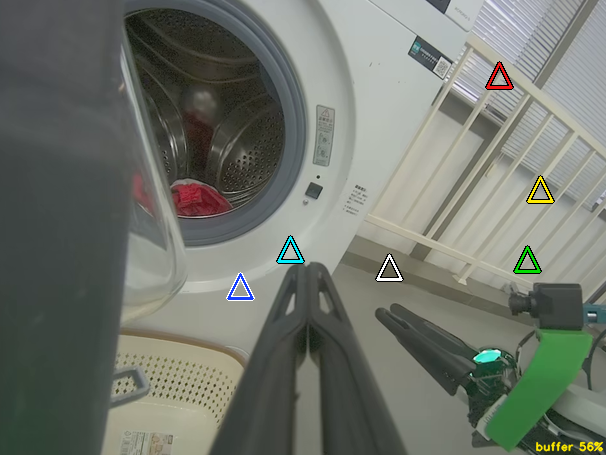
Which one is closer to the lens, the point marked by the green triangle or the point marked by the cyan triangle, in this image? the point marked by the cyan triangle
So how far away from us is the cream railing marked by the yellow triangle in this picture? about 1.53 m
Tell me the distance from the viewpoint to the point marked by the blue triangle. about 0.51 m
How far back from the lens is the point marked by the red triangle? about 1.28 m
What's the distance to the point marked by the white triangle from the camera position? about 1.46 m
